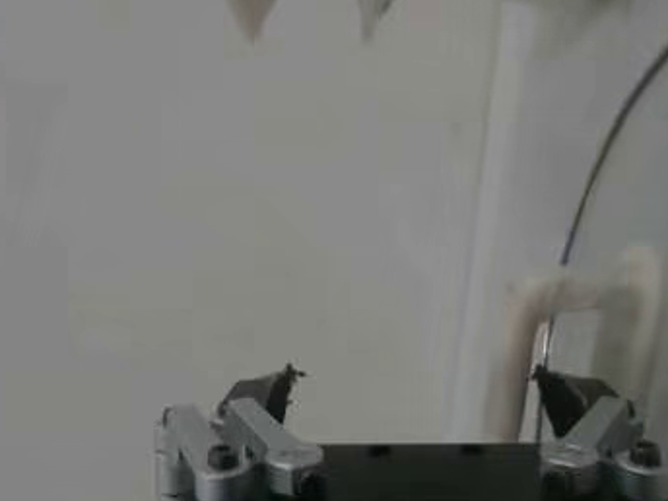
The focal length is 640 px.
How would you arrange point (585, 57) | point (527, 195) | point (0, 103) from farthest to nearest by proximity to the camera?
1. point (0, 103)
2. point (527, 195)
3. point (585, 57)

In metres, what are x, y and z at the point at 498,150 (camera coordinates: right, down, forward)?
(0.141, -0.086, 0.536)

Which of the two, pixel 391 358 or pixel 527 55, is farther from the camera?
pixel 391 358

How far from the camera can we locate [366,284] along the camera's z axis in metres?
0.618

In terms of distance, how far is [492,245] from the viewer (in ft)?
1.694

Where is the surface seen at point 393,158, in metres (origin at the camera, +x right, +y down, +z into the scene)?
(0.058, -0.089, 0.610)

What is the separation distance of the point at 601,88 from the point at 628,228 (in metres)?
0.090

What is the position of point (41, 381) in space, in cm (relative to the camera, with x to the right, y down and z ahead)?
(-26.1, 11.7, 59.5)

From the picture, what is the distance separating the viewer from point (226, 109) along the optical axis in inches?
23.44

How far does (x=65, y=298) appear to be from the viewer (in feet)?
1.945

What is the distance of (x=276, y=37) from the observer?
1.954ft

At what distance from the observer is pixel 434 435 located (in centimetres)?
63.7

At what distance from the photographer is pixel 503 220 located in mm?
492

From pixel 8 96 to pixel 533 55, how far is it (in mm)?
449

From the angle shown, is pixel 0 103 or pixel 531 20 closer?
pixel 531 20

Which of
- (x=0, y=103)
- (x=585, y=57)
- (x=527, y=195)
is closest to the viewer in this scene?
(x=585, y=57)

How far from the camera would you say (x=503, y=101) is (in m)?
0.531

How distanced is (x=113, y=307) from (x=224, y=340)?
104 mm

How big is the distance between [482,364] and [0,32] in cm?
50.4

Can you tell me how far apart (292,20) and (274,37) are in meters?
0.023

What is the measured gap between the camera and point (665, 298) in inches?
10.20

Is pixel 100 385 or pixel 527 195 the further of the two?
pixel 100 385

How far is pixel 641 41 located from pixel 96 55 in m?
0.470
